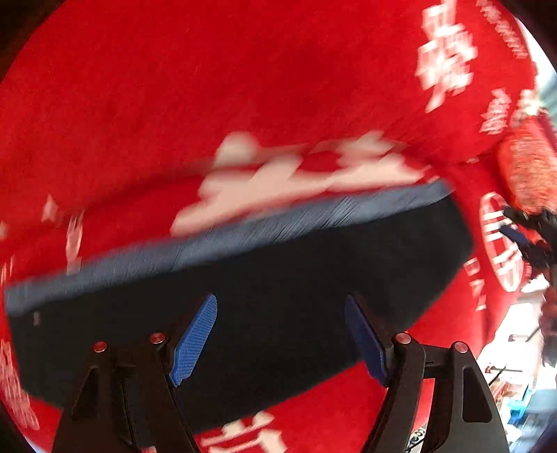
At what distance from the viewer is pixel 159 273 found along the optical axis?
0.164 metres

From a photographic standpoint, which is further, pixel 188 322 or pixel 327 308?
pixel 327 308

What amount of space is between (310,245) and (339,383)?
0.133 m

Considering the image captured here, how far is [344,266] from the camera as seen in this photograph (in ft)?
0.610

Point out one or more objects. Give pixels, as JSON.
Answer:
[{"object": "single grey-blue patterned band", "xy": [244, 233]}]

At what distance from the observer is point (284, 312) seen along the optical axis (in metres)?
0.165

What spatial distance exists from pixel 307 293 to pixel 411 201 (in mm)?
179

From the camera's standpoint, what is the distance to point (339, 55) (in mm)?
123

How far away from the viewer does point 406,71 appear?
144 millimetres

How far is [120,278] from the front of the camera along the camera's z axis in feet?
0.504

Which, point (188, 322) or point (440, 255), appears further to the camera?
point (440, 255)

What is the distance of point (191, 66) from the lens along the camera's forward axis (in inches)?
4.04

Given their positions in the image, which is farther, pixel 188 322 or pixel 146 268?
pixel 146 268

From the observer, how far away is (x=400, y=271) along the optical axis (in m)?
0.190

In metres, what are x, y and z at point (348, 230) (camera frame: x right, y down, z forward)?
(0.068, -0.005, 0.202)

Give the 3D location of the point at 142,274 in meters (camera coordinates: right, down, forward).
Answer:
(-0.120, 0.034, 0.160)

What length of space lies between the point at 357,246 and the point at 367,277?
32 millimetres

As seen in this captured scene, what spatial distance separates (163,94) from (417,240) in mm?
283
